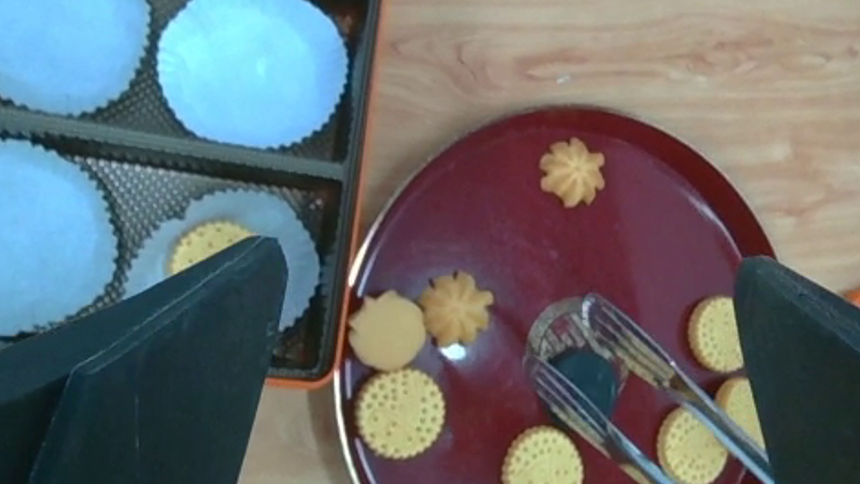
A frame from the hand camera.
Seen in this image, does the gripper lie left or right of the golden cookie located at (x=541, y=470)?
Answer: left
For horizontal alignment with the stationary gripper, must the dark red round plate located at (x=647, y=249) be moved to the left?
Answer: yes
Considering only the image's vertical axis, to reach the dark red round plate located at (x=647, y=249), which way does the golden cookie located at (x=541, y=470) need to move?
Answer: up
